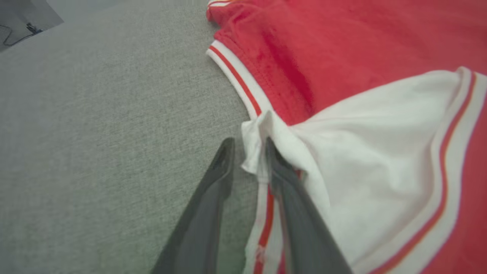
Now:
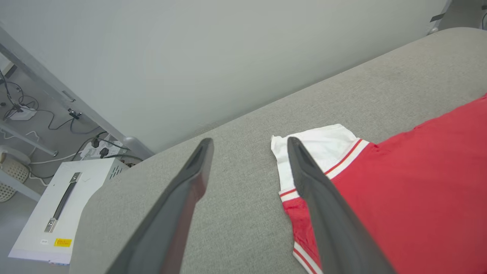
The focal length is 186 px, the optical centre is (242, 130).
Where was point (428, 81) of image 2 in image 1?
out of view
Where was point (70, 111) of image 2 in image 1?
[27, 26]
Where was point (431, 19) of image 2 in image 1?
out of view
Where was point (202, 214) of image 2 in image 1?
[107, 55]
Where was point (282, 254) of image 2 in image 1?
[227, 104]
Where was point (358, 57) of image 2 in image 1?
out of view
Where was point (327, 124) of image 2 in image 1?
out of view
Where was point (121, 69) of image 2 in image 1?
out of view
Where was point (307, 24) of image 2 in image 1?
out of view
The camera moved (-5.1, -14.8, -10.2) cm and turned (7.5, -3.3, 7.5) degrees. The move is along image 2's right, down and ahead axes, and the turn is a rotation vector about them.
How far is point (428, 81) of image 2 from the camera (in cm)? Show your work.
Same point in image 1: out of view, so can't triangulate
Depth by eye ≈ 33.0 cm
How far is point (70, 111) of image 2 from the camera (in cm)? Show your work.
Same point in image 1: (27, 26)
Lens distortion: too large to triangulate
Depth by eye ≈ 105.9 cm
